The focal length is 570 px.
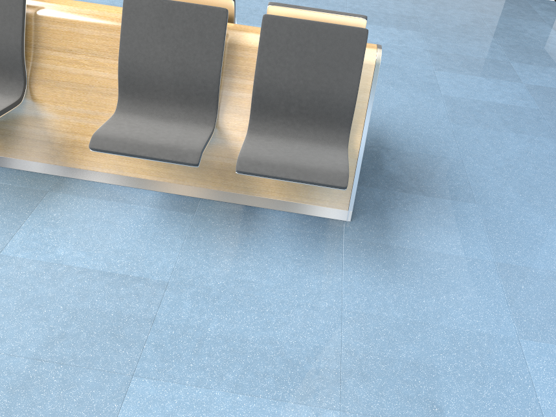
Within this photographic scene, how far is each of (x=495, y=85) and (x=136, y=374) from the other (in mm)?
3822

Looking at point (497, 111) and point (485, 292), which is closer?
point (485, 292)

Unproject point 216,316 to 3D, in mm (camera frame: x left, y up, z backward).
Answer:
(246, -433, -2293)

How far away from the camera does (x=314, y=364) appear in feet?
7.08

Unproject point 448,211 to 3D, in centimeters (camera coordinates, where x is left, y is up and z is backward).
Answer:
(-91, -2, -310)

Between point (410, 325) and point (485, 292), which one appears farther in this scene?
point (485, 292)

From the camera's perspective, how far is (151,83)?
274cm

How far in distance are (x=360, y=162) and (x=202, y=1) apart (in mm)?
1110

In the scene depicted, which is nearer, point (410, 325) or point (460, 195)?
point (410, 325)

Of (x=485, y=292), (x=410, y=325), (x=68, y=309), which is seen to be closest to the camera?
(x=68, y=309)

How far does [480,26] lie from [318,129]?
403 centimetres

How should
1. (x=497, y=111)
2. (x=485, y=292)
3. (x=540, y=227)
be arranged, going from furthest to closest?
(x=497, y=111)
(x=540, y=227)
(x=485, y=292)

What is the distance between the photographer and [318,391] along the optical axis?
206 centimetres

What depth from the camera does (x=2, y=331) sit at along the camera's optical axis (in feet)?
6.91

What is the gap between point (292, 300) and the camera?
2417 millimetres

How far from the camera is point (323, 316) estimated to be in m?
2.37

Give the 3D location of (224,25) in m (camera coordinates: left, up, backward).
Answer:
(0.25, 0.85, -2.65)

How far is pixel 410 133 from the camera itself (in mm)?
3810

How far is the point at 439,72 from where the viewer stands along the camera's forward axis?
188 inches

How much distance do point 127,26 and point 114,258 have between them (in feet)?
3.55

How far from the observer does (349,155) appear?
284 cm

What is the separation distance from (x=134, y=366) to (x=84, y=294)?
43 cm

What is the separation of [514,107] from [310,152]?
7.92 feet
